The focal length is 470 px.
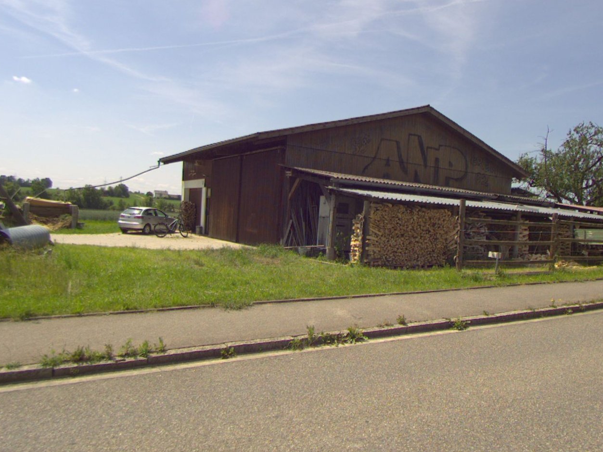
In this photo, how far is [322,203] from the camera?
18071mm

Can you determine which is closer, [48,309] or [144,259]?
[48,309]

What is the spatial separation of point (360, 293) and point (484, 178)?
20459mm

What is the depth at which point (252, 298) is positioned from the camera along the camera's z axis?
744cm

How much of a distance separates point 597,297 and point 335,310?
6.04 meters

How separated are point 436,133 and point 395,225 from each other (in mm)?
10827

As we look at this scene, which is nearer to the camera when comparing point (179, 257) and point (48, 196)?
point (179, 257)

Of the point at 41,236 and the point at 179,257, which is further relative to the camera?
the point at 179,257

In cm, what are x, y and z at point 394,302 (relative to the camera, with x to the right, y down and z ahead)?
(153, 122, 779)

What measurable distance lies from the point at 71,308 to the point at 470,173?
23.4 meters

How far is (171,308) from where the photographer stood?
21.5 feet

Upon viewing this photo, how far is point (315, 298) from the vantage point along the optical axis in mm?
7871

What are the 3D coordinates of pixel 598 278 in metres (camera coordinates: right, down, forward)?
(7.73, 1.31, 12.23)

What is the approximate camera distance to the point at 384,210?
14844 mm

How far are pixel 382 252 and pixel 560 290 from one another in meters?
5.72

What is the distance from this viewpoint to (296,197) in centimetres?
1996

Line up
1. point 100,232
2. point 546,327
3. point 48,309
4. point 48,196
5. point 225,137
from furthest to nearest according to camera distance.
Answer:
point 48,196 > point 100,232 > point 225,137 > point 546,327 > point 48,309

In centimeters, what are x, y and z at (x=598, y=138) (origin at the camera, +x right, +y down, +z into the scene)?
(2302, -653, 3648)

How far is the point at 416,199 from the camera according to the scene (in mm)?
15775

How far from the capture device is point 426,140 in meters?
23.9

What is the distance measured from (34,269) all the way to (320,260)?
787 centimetres

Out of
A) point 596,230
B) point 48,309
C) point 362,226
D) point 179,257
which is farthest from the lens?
point 596,230

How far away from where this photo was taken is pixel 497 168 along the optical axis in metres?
26.8
